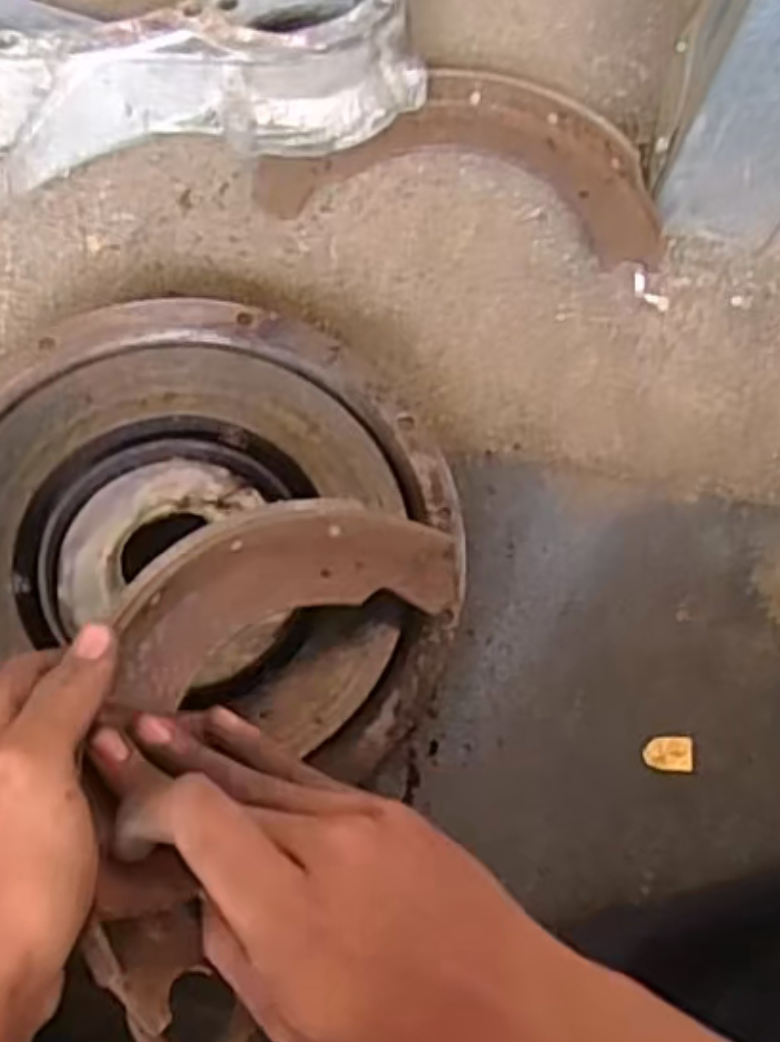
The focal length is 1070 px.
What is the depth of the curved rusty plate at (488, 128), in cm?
61.5
